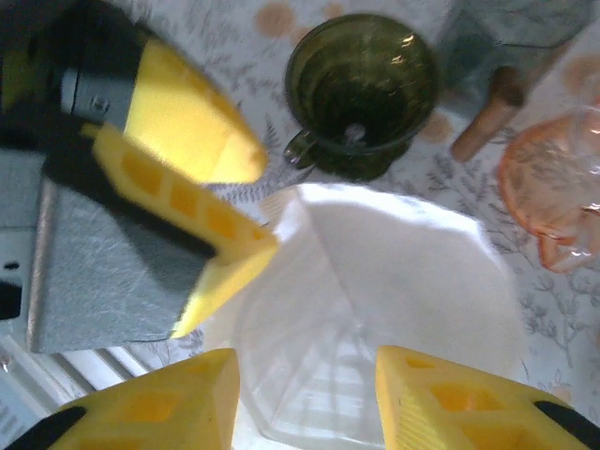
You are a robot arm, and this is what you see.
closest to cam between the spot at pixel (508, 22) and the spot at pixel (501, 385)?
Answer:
the spot at pixel (501, 385)
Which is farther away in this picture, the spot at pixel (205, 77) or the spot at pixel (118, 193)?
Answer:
the spot at pixel (205, 77)
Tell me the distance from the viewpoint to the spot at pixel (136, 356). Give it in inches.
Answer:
~12.2 in
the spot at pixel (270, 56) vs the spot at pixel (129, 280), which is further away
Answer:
the spot at pixel (270, 56)
